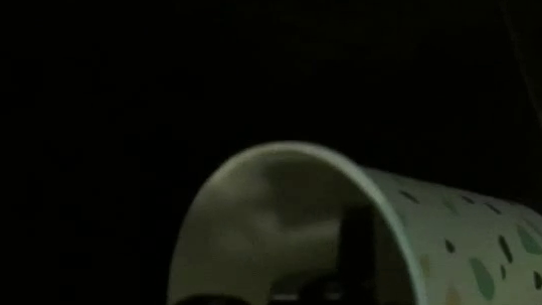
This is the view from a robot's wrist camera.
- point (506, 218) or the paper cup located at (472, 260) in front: the paper cup located at (472, 260)
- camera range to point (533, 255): 20.4 centimetres
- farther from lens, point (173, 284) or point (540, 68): point (540, 68)
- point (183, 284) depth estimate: 18.8 centimetres
